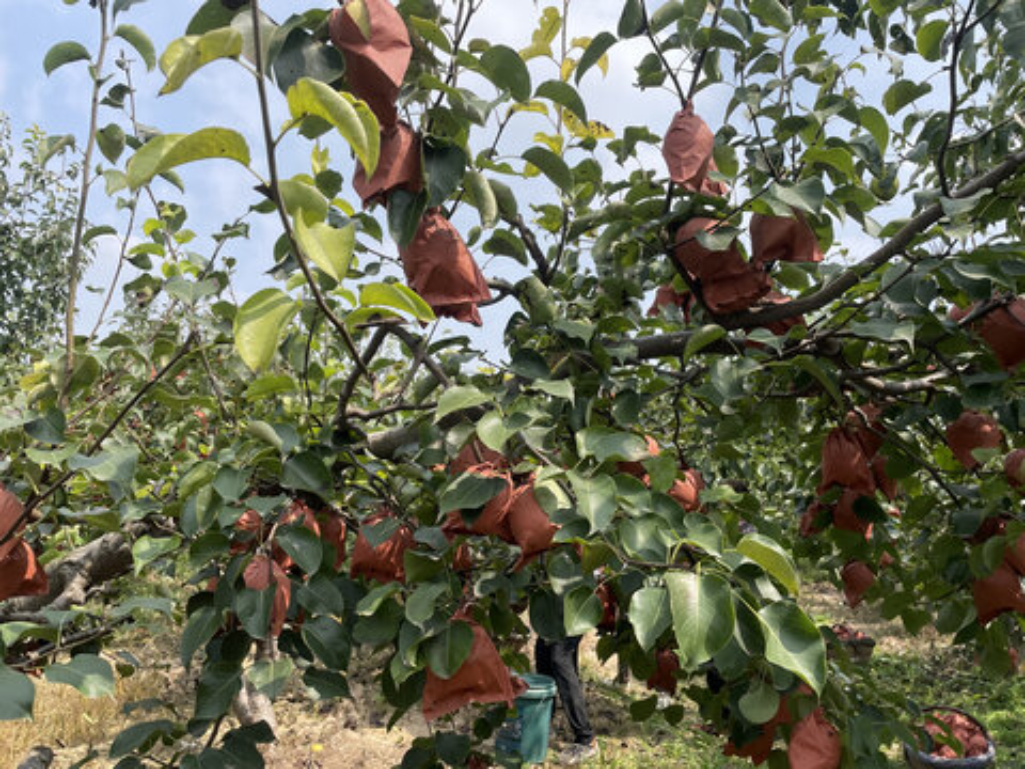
Between the green leaf @ <184, 152> and the paper bag covering fruit @ <445, 270>, the one that comes first in depth is the green leaf.
From where the picture was taken, the point at <428, 176> is about 4.9 ft away.
Measured point to point, the point at <494, 515> and the paper bag covering fruit @ <445, 270> are 1.0 ft apart.
